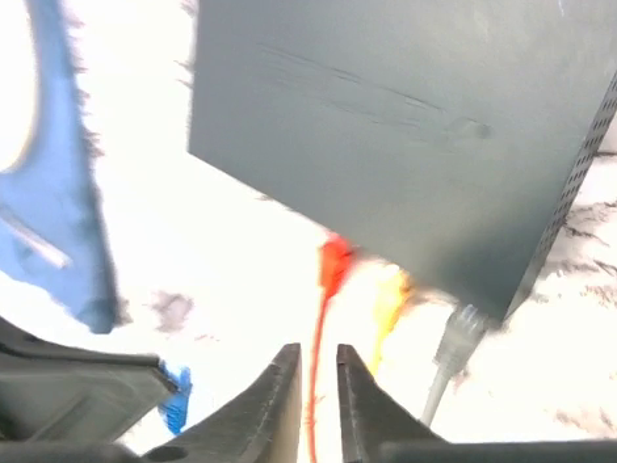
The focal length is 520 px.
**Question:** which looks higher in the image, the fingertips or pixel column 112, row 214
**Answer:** pixel column 112, row 214

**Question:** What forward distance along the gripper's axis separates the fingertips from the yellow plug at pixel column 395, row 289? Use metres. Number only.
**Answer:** 0.045

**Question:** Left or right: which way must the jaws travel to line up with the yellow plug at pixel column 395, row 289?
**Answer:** right

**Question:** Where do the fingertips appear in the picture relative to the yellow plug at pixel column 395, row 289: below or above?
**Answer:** below

